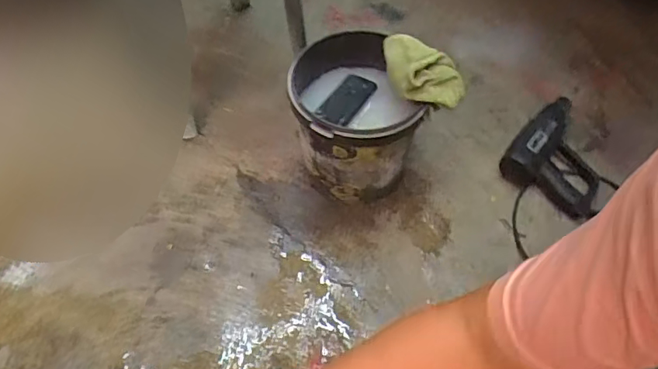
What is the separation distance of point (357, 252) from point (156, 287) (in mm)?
354

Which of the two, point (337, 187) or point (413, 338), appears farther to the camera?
point (337, 187)

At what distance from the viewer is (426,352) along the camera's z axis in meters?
0.390

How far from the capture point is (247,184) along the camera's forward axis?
1.007m

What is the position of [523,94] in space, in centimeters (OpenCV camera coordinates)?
(46.2, -21.3, 122.6)

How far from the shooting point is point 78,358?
815 millimetres

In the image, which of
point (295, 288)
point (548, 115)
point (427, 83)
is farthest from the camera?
point (548, 115)

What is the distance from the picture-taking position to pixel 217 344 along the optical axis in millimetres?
830

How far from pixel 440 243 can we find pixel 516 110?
17.38 inches

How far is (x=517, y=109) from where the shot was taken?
3.932ft

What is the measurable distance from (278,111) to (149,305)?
455mm

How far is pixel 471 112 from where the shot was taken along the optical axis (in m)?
1.113

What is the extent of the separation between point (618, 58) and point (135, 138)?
3.439 feet

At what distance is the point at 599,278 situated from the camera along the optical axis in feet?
0.982

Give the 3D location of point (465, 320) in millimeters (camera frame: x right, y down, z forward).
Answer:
(107, 107, 405)

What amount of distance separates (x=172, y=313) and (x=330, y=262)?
27.9 centimetres

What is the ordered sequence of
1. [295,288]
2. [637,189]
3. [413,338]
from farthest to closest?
[295,288] > [413,338] > [637,189]

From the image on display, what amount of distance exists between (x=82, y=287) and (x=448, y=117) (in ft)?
2.551

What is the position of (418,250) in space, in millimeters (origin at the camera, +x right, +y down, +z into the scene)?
(164, 121, 942)

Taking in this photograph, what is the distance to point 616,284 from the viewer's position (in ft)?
0.952

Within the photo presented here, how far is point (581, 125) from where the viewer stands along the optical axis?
106.4cm

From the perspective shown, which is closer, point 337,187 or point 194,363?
point 194,363

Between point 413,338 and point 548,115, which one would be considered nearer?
point 413,338
